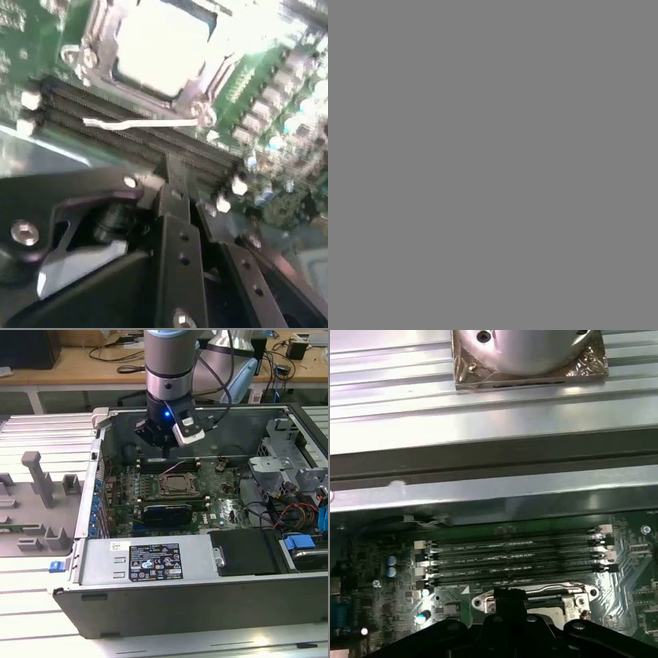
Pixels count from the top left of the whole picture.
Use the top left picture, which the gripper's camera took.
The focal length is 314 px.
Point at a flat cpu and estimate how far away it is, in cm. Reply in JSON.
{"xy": [161, 39], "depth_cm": 16.9}
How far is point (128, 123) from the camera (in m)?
0.211
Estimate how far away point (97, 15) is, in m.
0.165
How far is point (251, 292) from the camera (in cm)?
8.3
